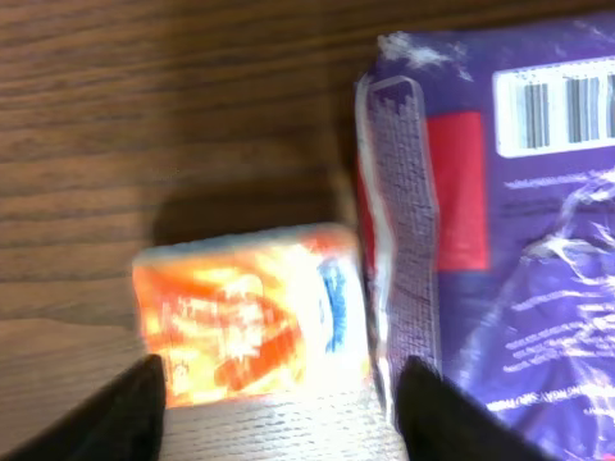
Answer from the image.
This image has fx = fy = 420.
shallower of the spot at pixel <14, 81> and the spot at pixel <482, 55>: the spot at pixel <482, 55>
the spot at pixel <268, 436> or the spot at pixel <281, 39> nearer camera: the spot at pixel <281, 39>
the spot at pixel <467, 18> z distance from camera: 5.7 inches
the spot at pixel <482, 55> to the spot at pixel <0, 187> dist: 6.4 inches
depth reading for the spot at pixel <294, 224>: 6.1 inches
